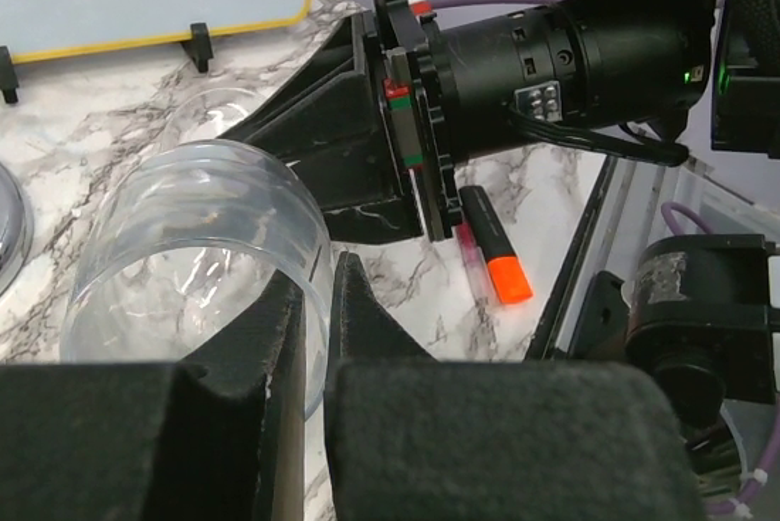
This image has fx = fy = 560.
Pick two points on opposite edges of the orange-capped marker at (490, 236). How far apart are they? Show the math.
Actual size ≈ 10.4 cm
Endpoints: (469, 186), (518, 301)
Size in pixels = √((518 - 469)² + (301 - 186)²) = 125 px
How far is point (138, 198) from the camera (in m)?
0.162
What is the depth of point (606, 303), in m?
0.438
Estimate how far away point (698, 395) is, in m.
0.283
